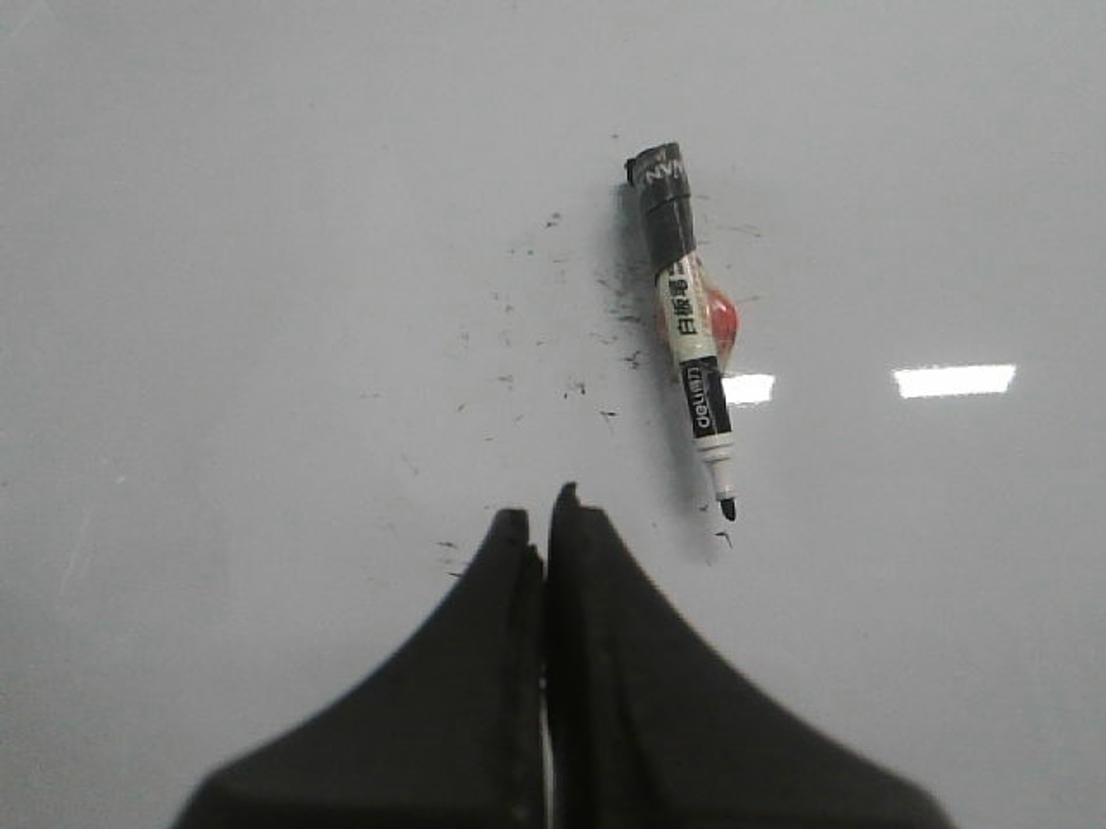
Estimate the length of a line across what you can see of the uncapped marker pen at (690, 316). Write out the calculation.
Actual size ~ 12.9 cm
Endpoints: (650, 149), (734, 498)
Size in the image = sqrt((734 - 650)**2 + (498 - 149)**2) = 359 px
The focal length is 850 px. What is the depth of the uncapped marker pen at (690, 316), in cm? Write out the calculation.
Distance from the camera = focal length * actual size / size in the image = 850 * 12.9 / 359 = 30.5 cm
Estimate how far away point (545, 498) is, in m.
0.326
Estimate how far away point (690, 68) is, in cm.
33.5
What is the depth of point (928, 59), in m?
0.326
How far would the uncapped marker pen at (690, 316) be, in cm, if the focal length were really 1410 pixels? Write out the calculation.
Distance from the camera = focal length * actual size / size in the image = 1410 * 12.9 / 359 = 50.7 cm
